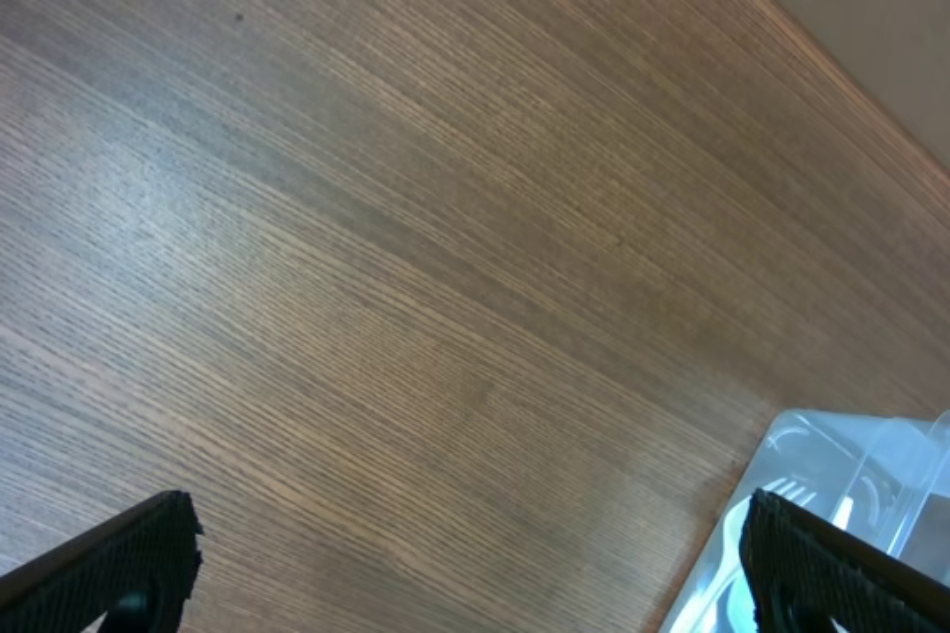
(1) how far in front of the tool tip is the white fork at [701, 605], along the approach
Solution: 142 mm.
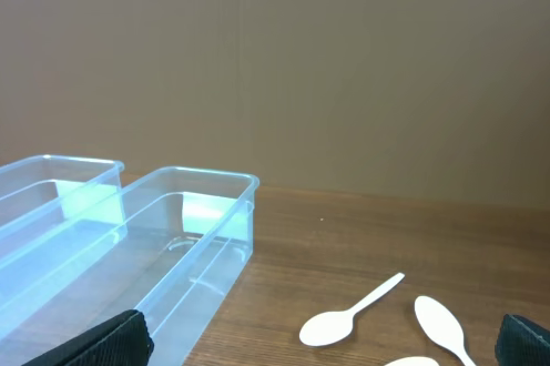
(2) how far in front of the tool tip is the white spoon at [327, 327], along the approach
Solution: 186 mm.
